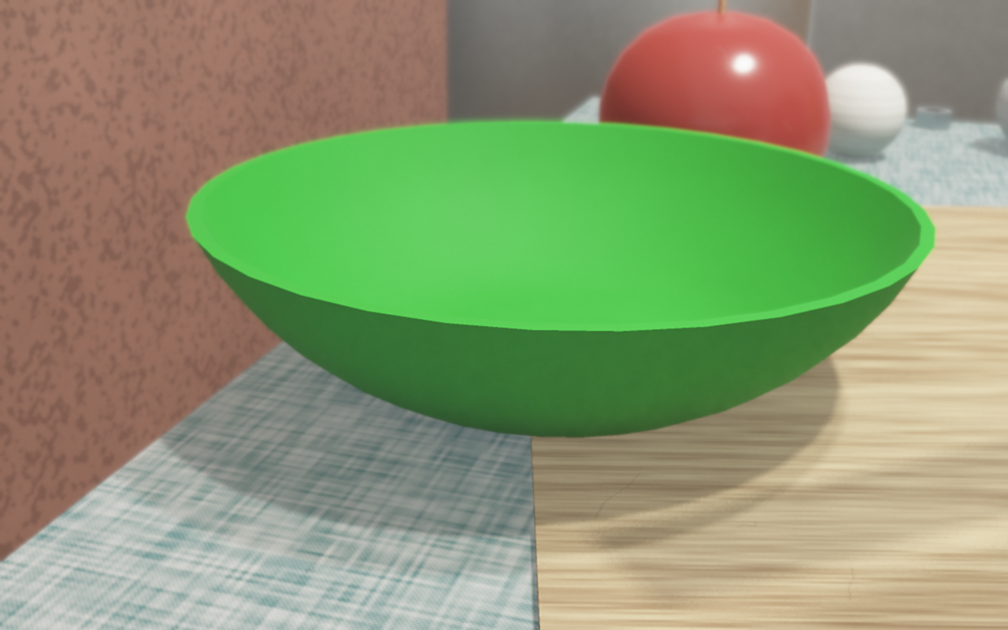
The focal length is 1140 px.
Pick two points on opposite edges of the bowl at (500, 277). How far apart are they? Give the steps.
Physical size ≈ 13.4 cm
Edge pixels: (214, 269), (901, 289)
Apparent size = sqrt((901 - 214)^2 + (289 - 269)^2) = 687 px
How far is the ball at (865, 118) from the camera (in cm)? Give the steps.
Physical size ≈ 3.8 cm
Edge pixels: (864, 66), (867, 156)
Apparent size = sqrt((867 - 864)^2 + (156 - 66)^2) = 90 px
Distance from the camera = focal length * physical size / apparent size = 1140 * 3.8 / 90 = 48.1 cm
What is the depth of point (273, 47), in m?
0.460
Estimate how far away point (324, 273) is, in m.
0.293
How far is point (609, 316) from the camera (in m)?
0.301
